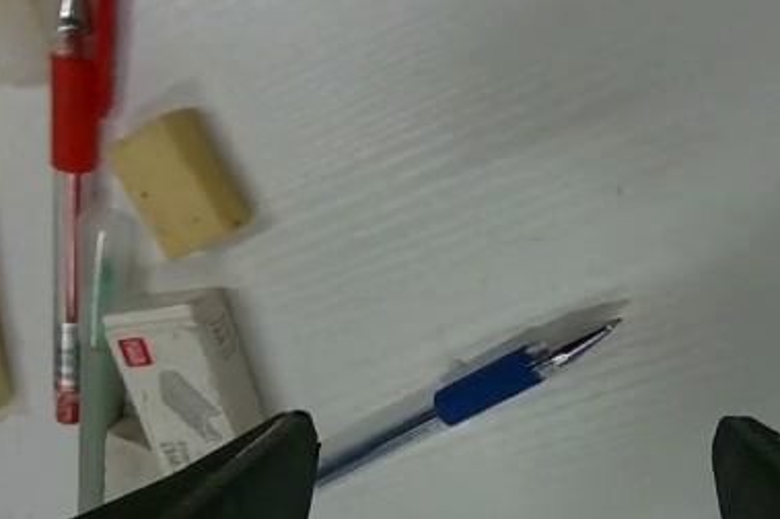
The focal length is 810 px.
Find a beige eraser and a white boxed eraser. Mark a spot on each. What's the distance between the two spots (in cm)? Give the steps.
Beige eraser: pixel (173, 174), depth ≈ 19.5 cm
White boxed eraser: pixel (178, 353), depth ≈ 21.3 cm
Gap in the image plane ≈ 4.5 cm
Depth gap = 21.3 - 19.5 = 1.8 cm
Total distance = √(gap in the image plane² + depth gap²) = √(4.5² + 1.8²) = 4.8 cm
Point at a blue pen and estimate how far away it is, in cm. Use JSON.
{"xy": [462, 400], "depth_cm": 20.9}
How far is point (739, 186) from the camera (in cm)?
17.8
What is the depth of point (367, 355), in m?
0.218
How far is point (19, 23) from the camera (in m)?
0.192
